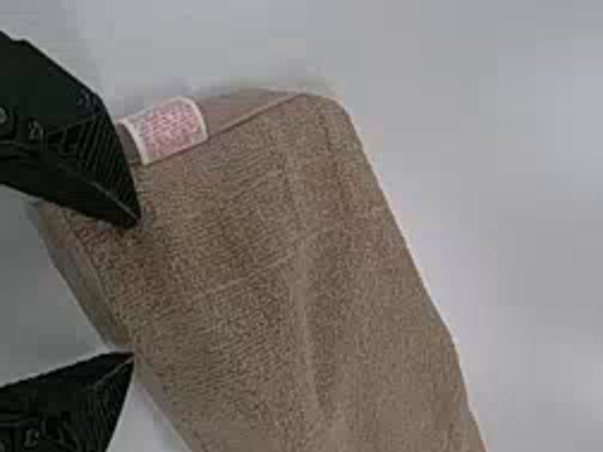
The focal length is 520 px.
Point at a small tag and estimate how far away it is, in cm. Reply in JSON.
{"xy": [166, 127], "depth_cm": 19.1}
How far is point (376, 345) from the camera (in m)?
0.274
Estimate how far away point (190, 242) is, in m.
0.195
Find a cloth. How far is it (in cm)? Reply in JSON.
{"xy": [262, 297], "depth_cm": 21.3}
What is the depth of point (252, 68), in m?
0.221
